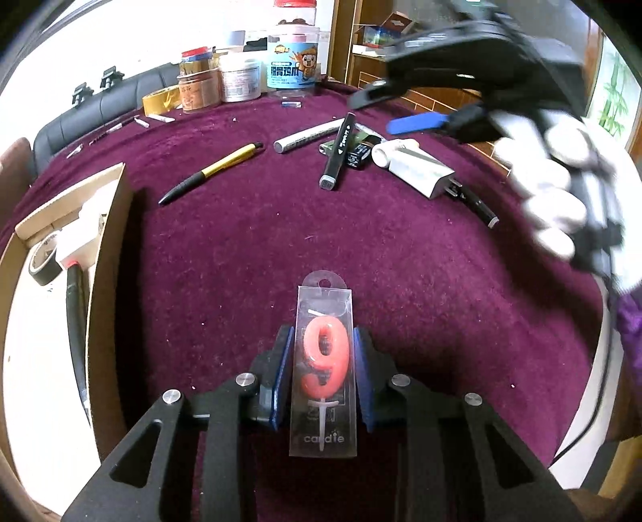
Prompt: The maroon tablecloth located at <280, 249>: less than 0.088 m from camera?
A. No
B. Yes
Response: A

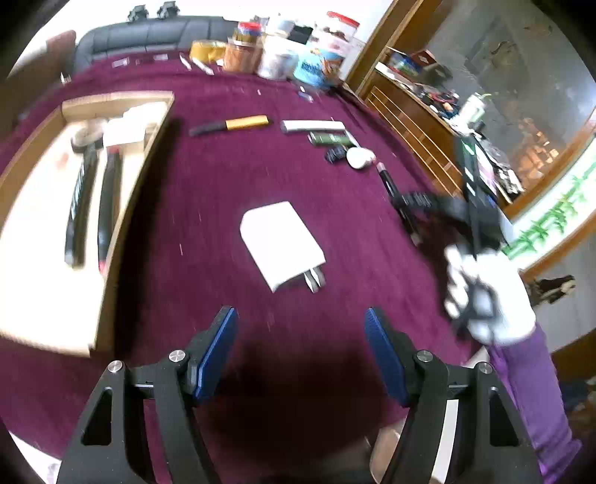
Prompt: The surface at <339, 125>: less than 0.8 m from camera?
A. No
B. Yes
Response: B

